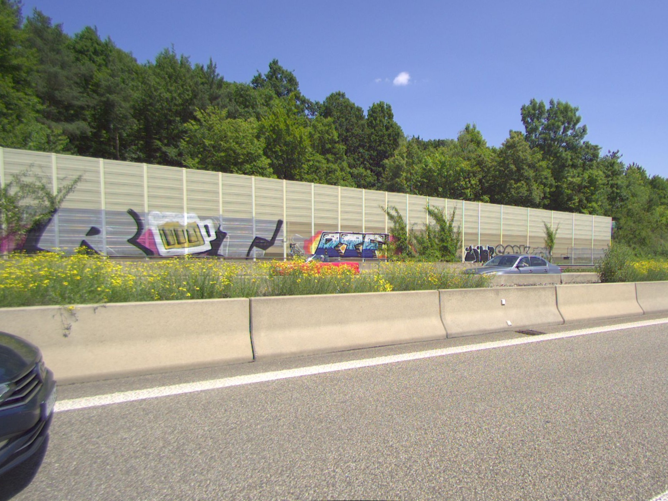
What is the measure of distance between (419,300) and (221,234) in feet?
65.6

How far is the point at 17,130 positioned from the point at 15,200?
161 inches

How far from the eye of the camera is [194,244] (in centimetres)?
2464

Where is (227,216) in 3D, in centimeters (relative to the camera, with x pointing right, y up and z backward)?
(-642, 195, -2541)

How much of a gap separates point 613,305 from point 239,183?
20993 mm

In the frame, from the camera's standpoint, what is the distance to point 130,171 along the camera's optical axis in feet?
75.3

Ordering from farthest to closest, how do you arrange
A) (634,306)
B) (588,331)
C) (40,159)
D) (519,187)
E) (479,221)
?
(519,187)
(479,221)
(40,159)
(634,306)
(588,331)

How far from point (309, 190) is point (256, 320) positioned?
886 inches

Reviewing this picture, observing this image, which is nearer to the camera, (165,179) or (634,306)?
(634,306)

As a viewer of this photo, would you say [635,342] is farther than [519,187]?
No

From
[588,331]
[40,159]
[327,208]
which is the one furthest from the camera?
[327,208]

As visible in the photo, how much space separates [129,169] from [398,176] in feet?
83.2

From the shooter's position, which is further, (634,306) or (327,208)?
(327,208)

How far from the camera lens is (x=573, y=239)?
43.4m

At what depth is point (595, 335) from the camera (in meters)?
7.45

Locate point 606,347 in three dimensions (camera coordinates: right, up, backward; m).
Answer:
(4.43, -1.52, -6.41)

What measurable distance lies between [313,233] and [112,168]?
39.7ft

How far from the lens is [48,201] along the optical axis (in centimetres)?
2139

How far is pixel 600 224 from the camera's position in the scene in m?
46.1

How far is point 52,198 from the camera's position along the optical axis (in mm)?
21420

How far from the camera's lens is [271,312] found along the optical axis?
5.96 m

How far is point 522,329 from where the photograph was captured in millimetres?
7924

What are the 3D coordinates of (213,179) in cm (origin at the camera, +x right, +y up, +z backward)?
(-710, 404, -2500)
